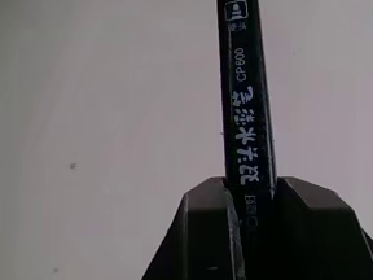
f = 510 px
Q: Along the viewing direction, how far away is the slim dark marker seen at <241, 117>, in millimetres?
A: 95
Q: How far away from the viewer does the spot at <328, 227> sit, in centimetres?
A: 7.1
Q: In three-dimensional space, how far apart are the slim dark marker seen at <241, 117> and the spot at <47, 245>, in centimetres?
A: 9.4
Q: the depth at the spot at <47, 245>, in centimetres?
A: 16.2
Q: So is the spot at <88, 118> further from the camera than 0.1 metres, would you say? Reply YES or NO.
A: YES.
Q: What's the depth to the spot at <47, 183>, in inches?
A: 6.9
